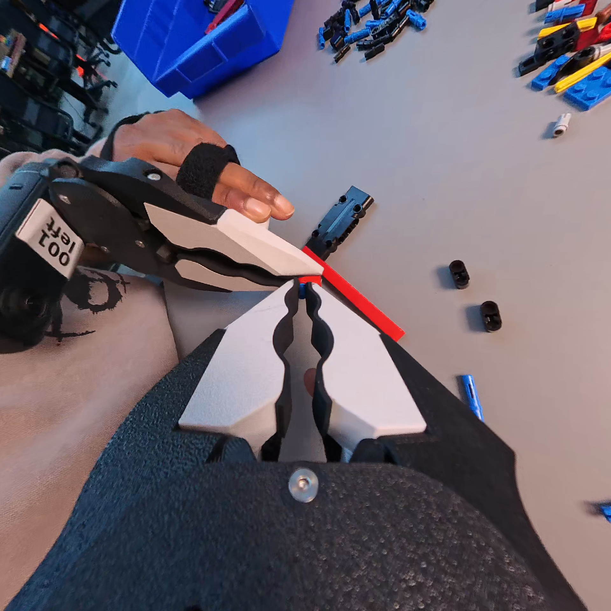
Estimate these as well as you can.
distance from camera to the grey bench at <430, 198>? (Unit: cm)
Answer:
16.6 cm.
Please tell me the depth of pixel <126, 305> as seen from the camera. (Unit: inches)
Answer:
10.7 in.
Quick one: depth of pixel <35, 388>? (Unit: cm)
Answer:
18.2 cm.
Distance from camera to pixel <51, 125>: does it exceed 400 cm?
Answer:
No.
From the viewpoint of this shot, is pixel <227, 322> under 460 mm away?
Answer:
Yes.
